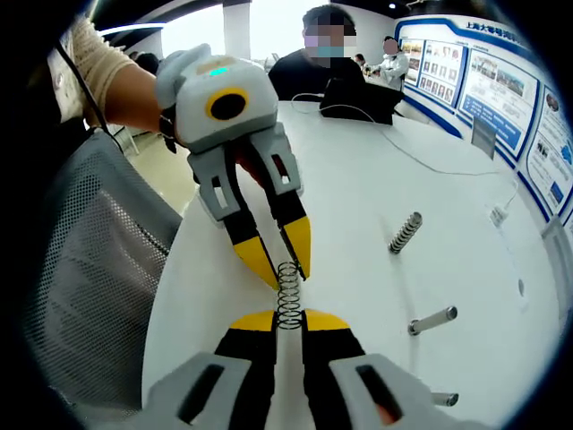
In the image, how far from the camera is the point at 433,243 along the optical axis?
0.199 metres

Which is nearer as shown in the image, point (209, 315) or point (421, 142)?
point (209, 315)

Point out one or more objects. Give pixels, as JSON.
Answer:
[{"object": "spring", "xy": [288, 291]}]

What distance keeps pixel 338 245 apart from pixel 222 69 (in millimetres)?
190

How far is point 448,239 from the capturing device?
7.92 inches

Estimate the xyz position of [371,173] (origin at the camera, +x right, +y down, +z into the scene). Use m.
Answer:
(0.136, -0.081, 0.288)

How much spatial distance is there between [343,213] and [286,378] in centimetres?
19.1

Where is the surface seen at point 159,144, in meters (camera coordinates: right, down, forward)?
(-1.896, -1.125, 2.107)

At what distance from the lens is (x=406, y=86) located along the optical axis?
7.890ft

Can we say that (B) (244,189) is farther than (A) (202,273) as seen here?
Yes

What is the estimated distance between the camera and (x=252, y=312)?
0.499 feet

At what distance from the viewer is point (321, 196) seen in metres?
0.247

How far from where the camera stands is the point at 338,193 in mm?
252

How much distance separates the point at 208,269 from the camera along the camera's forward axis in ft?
0.581

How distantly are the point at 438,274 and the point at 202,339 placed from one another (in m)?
0.262

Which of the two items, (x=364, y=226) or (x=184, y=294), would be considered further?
(x=364, y=226)

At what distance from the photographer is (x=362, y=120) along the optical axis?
1.523ft

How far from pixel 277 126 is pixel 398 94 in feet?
1.539
